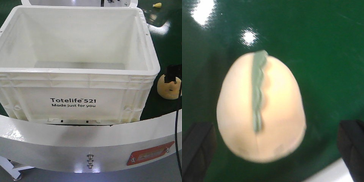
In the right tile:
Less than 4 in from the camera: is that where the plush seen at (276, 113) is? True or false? false
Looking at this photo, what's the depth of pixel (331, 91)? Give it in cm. 21.1 cm
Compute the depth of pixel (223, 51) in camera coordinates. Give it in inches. 8.3 in
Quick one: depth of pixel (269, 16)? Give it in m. 0.217 m
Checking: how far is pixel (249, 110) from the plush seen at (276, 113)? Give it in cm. 1.9 cm
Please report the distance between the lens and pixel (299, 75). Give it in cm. 21.1 cm
